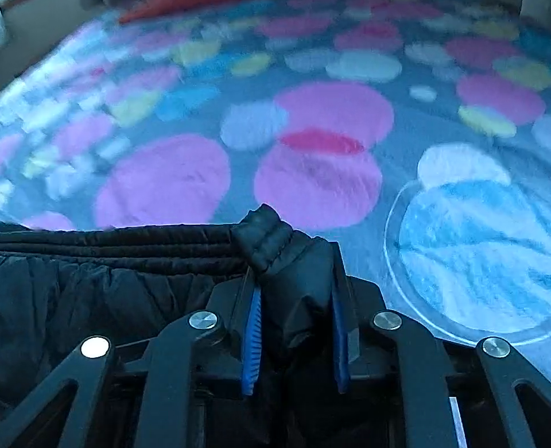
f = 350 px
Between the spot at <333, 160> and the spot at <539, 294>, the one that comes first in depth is the spot at <539, 294>.
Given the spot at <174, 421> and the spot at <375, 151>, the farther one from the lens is the spot at <375, 151>.
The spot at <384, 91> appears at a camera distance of three hundred ninety-eight millimetres.
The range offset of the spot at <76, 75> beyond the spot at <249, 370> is six hundred ten millimetres.
